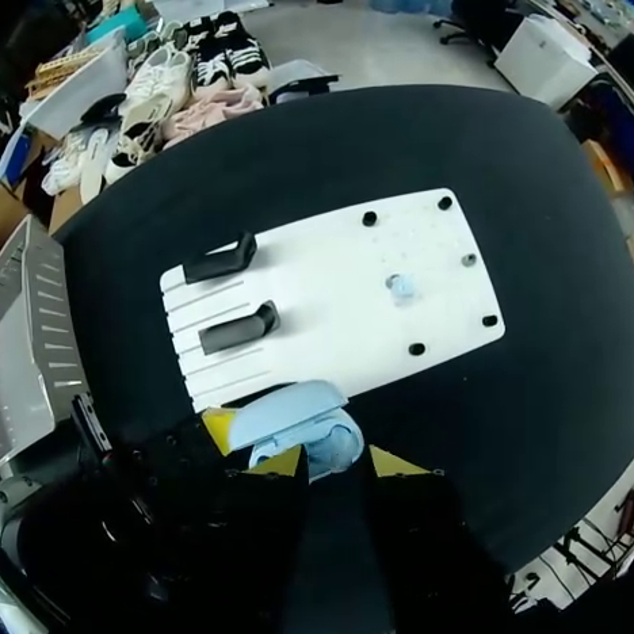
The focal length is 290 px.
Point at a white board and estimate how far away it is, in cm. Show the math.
Location: (323, 267)
Opposite edges: (303, 219), (356, 393)
Size in the image = sqrt((356 - 303)^2 + (393 - 219)^2) = 182 px
Real size: about 15.9 cm
Distance from the camera = focal length * real size / size in the image = 290 * 15.9 / 182 = 25.3 cm
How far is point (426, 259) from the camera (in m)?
0.24
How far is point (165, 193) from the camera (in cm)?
23.9
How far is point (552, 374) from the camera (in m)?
0.26
